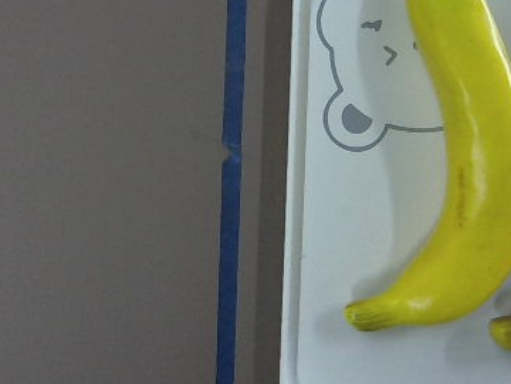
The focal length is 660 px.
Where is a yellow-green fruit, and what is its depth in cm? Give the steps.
Position in the image: (473, 249)
Edge pixels: (428, 324), (485, 3)
Size in the image = sqrt((485 - 428)**2 + (324 - 3)**2) = 326 px
Real size ~ 16.0 cm
Distance from the camera = focal length * real size / size in the image = 660 * 16.0 / 326 = 32.4 cm
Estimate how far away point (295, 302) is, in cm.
34.7
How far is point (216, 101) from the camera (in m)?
0.339
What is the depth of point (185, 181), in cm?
34.1
